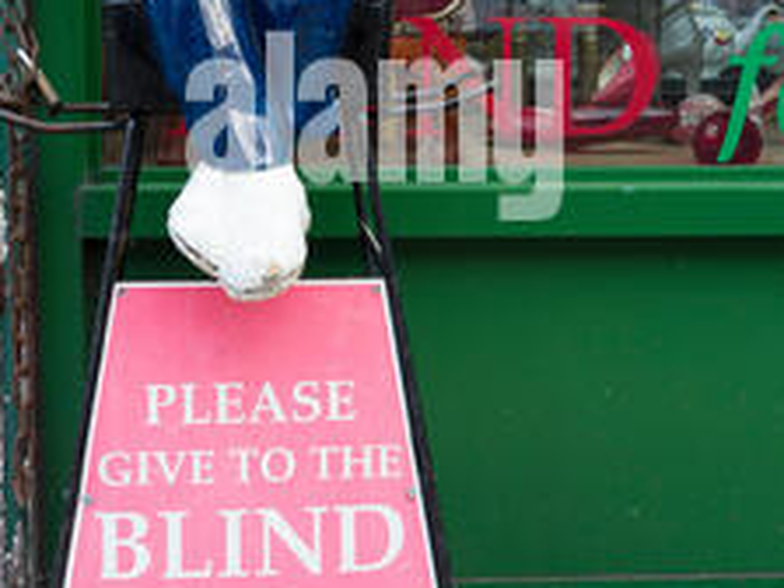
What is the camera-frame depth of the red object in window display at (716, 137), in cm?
340.0
